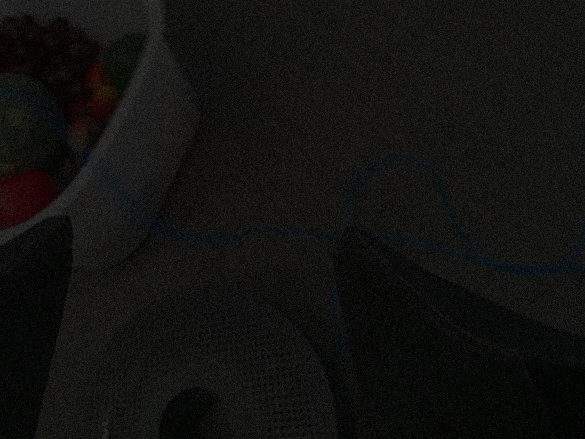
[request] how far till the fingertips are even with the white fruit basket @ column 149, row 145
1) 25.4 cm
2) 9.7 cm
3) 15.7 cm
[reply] 1) 25.4 cm
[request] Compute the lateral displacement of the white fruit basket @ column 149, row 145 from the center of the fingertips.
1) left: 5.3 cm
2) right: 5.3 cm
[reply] 1) left: 5.3 cm
